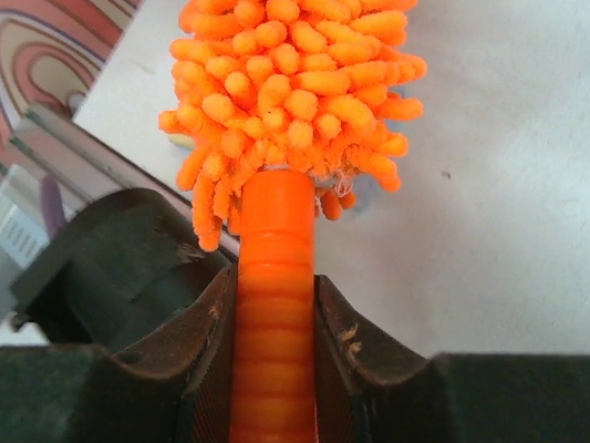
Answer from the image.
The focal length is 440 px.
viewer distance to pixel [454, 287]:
0.251 meters
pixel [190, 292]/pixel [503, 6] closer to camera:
pixel [190, 292]
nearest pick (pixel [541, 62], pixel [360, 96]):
pixel [360, 96]
